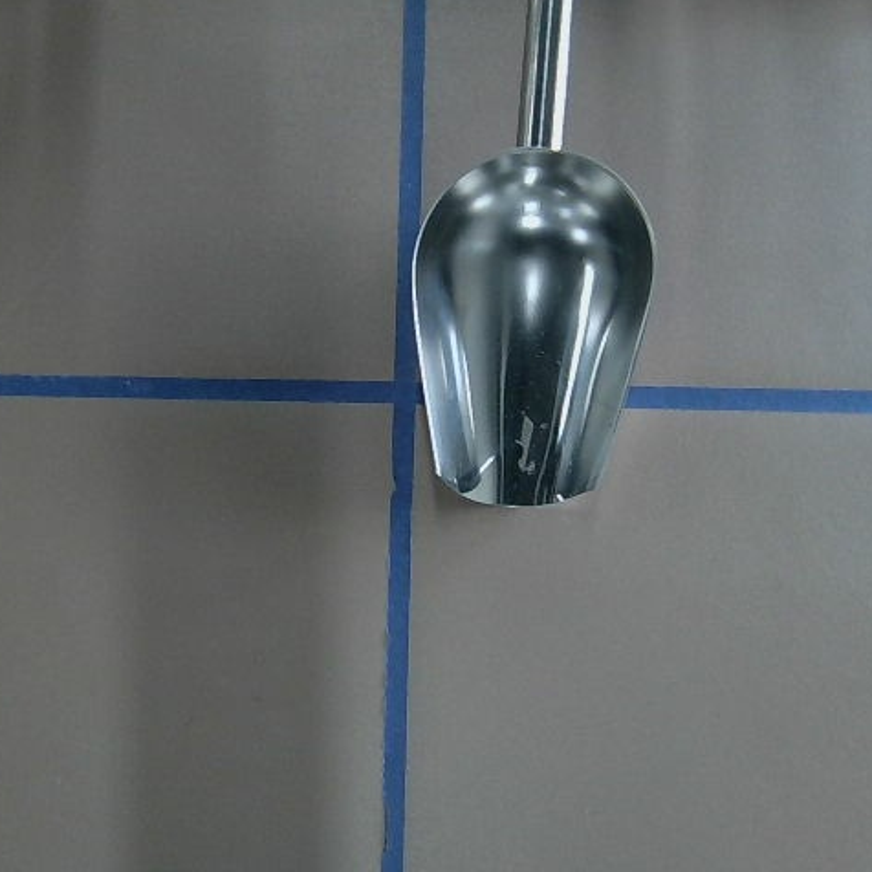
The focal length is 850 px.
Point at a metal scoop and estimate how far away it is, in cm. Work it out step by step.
Pixel: (532, 281)
Edges: (416, 249), (653, 249)
Span in the image = 653 - 416 = 237 px
Physical span ≈ 9.4 cm
Depth = focal length · physical span / span in the image = 850 · 9.4 / 237 = 33.7 cm
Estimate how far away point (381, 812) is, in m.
0.374
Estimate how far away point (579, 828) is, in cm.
36.9
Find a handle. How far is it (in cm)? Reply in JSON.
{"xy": [548, 21], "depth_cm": 33.0}
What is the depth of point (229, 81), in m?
0.392
